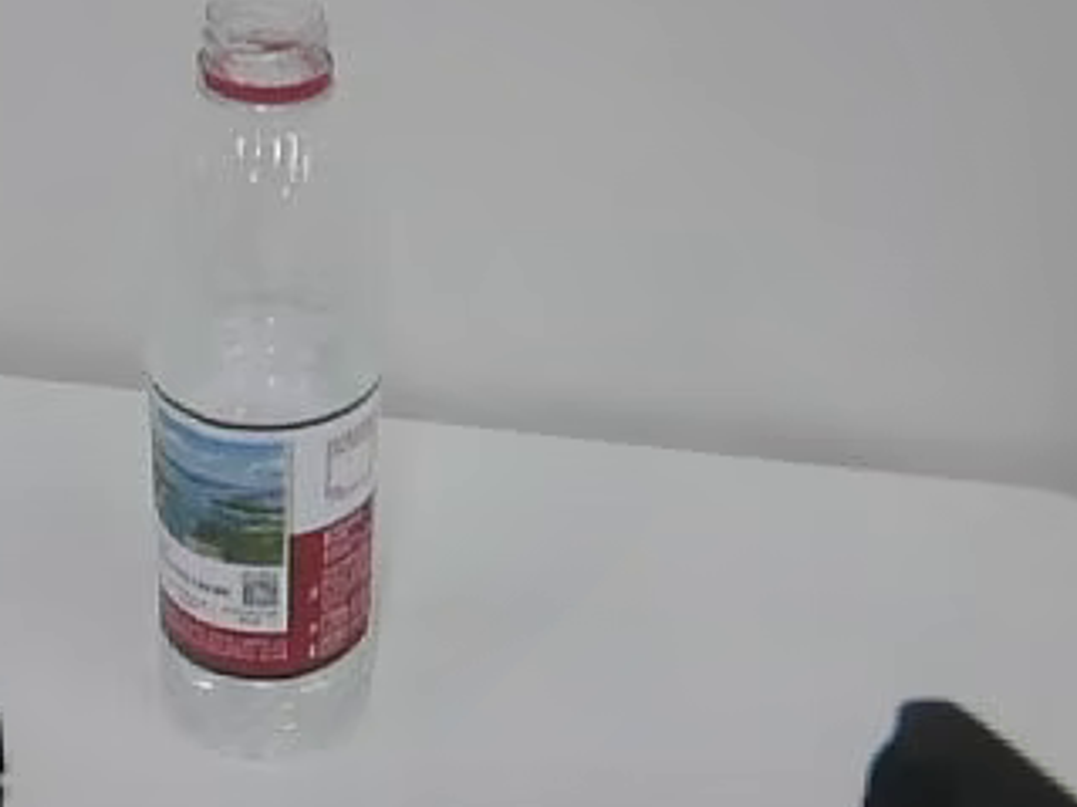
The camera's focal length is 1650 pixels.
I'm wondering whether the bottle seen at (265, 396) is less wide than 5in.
yes
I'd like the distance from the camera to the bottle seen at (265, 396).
16.4in
